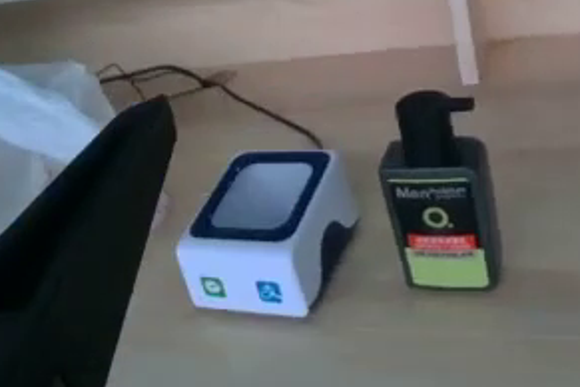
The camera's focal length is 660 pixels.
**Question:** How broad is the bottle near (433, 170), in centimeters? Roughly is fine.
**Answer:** 6 centimeters.

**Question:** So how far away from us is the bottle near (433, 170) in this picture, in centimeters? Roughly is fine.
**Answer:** 37 centimeters.

